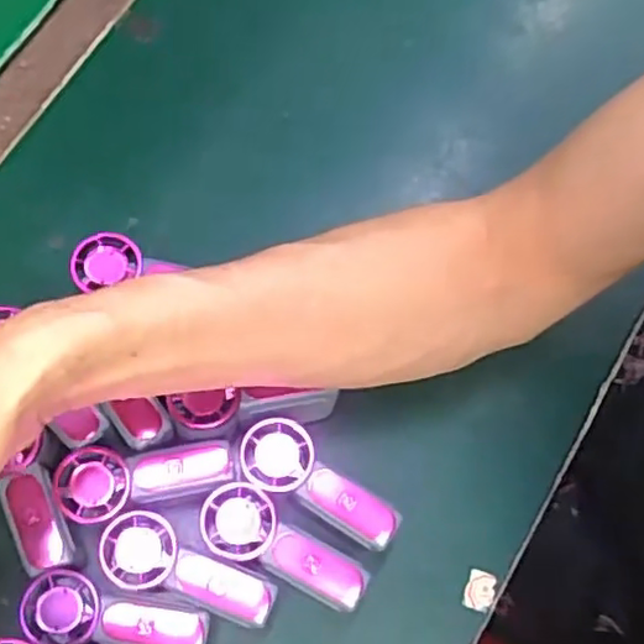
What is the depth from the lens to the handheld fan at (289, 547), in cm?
39.6
